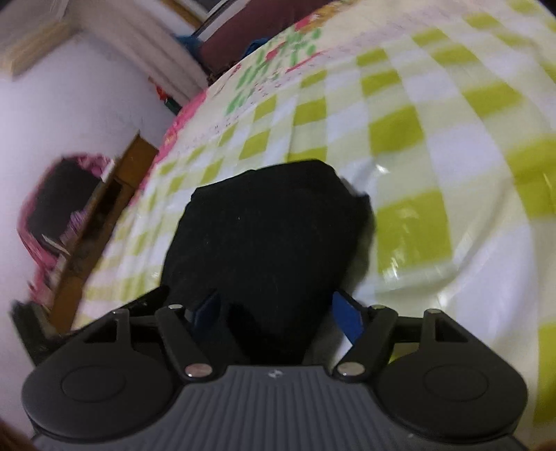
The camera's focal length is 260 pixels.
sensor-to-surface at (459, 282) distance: 4.4 in
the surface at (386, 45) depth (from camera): 11.7 in
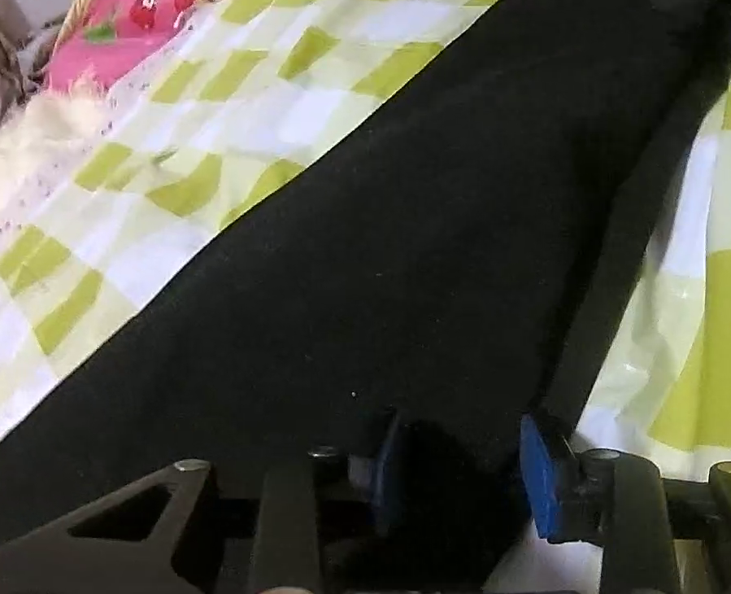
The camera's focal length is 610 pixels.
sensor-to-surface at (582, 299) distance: 6.3 in
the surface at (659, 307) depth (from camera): 5.9 in
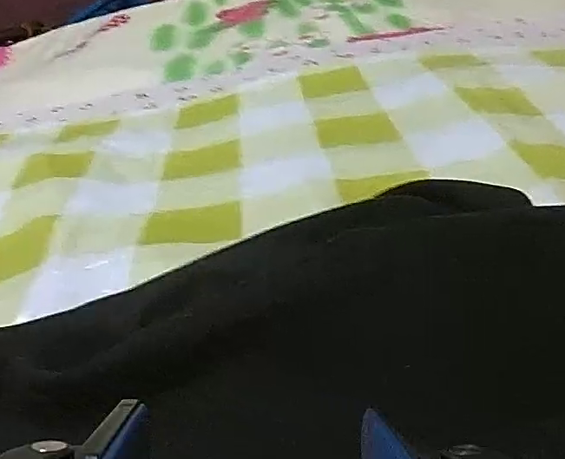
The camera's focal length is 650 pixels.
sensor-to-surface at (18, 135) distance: 22.7 in
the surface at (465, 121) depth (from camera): 16.6 in
